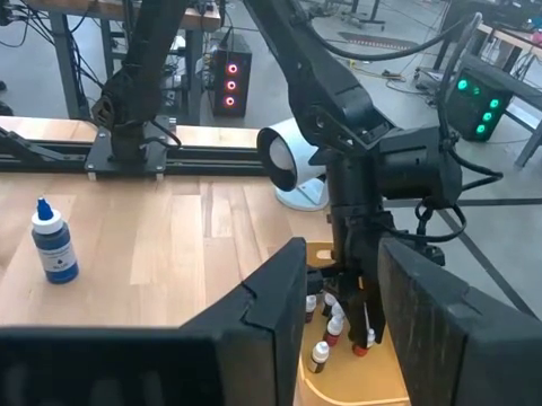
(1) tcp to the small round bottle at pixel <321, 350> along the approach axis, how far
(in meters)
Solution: 0.216
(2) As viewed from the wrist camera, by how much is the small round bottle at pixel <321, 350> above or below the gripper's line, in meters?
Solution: down by 0.236
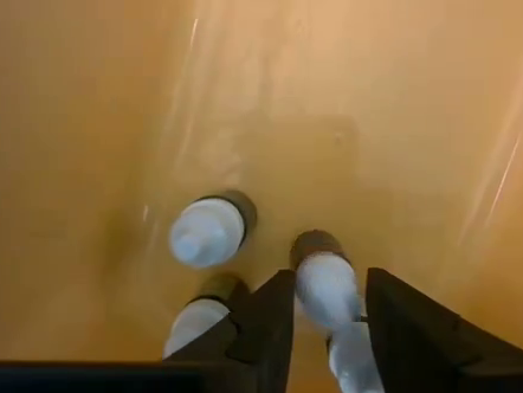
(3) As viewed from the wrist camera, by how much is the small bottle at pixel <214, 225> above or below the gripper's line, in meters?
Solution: up by 0.020
